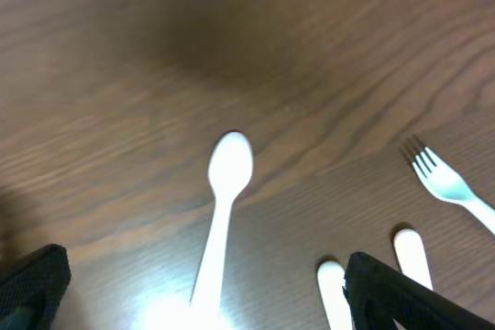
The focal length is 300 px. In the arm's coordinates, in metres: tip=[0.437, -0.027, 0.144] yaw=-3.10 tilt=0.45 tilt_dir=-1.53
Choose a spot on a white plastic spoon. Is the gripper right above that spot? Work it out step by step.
White plastic spoon: at (410, 250)
Spot straight below the gripper: (205, 210)
Offset right in the picture ≈ 0.171 m
Offset up in the picture ≈ -0.033 m
Picture right, in the arm's axes = (cos(yaw), sin(yaw)) = (cos(-3.10), sin(-3.10)) = (-0.999, -0.042)
Picture up, in the arm's axes = (-sin(yaw), cos(yaw)) = (0.042, -0.999)
Move = offset right · picture right + offset up · picture up = 0.171 · (-0.999, -0.042) + (-0.033) · (0.042, -0.999) = (-0.172, 0.026) m
New position = tip + move = (0.437, -0.027) + (-0.172, 0.026) = (0.265, -0.001) m
Distance to move = √((-0.172)² + 0.026²) = 0.174 m
Lined up (within 0.02 m)? 0.174 ≥ 0.02, so no
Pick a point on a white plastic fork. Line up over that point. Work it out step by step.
White plastic fork: at (444, 183)
Spot straight below the gripper: (205, 210)
Offset right in the picture ≈ 0.196 m
Offset up in the picture ≈ 0.024 m
Picture right, in the arm's axes = (cos(yaw), sin(yaw)) = (cos(-3.10), sin(-3.10)) = (-0.999, -0.042)
Picture up, in the arm's axes = (-sin(yaw), cos(yaw)) = (0.042, -0.999)
Move = offset right · picture right + offset up · picture up = 0.196 · (-0.999, -0.042) + 0.024 · (0.042, -0.999) = (-0.195, -0.032) m
New position = tip + move = (0.437, -0.027) + (-0.195, -0.032) = (0.242, -0.059) m
Distance to move = √((-0.195)² + (-0.032)²) = 0.198 m
Already lined up (within 0.02 m)? 0.198 ≥ 0.02, so no
